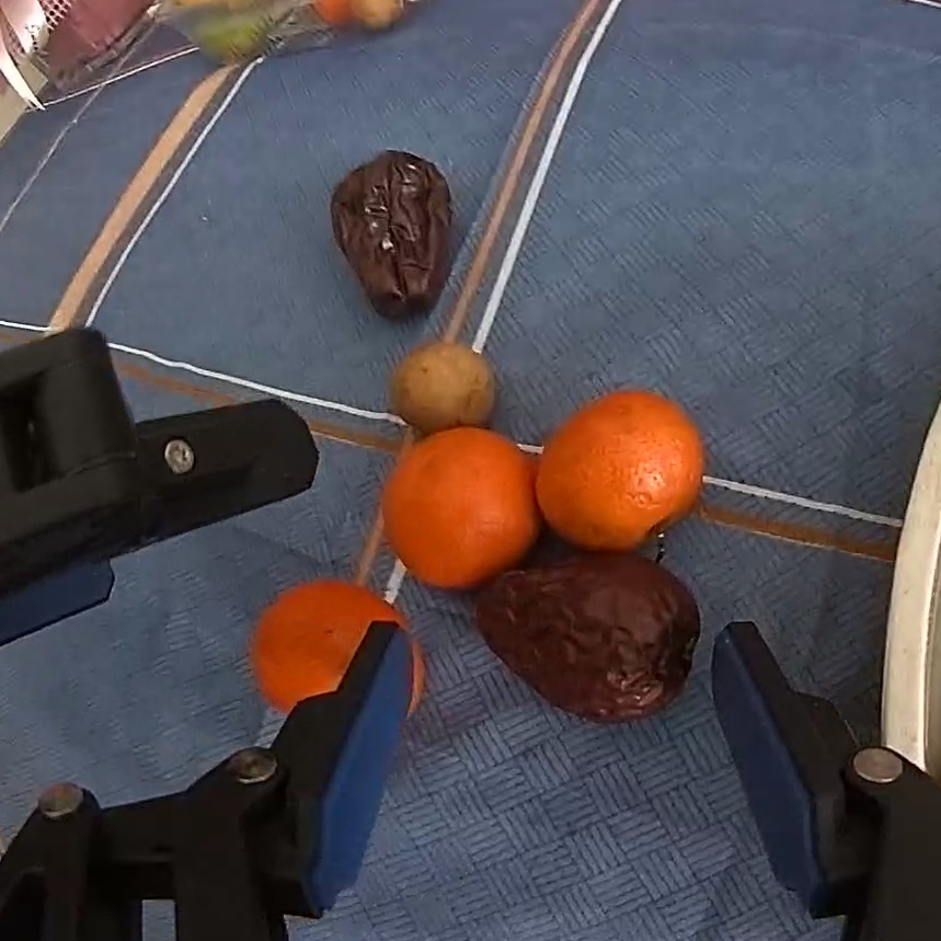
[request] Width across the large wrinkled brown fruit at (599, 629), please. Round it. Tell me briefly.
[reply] Maybe 0.04 meters.
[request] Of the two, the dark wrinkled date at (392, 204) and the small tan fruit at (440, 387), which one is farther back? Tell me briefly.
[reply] the dark wrinkled date
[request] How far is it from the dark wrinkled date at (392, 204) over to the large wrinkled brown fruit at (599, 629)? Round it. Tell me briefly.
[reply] Best guess: 0.13 meters.
